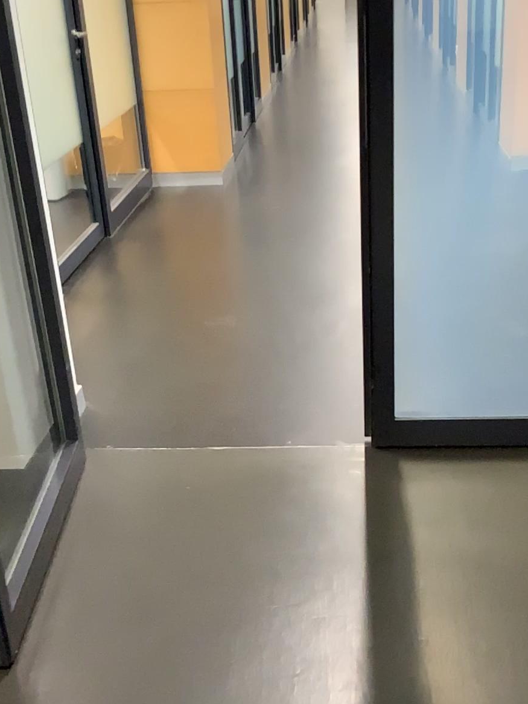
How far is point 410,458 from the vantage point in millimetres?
2745

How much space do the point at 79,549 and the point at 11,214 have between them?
0.87 meters

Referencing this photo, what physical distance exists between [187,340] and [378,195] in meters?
1.35

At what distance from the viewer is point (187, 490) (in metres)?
2.67

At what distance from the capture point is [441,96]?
2410 mm

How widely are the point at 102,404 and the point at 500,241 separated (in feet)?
4.62

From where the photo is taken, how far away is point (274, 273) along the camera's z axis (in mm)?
4369

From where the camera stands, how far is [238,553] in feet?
7.83

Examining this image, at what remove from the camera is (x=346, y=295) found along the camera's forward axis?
4.05 meters

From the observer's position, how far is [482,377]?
271cm

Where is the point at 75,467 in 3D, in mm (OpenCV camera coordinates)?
(-533, 327, 2725)

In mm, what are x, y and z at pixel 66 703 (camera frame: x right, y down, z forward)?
(-397, 705, 1931)

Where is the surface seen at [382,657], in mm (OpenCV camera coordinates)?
(250, 643, 2000)

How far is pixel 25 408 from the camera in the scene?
272cm

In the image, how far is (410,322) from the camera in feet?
8.62

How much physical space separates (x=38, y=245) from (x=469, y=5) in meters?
1.26
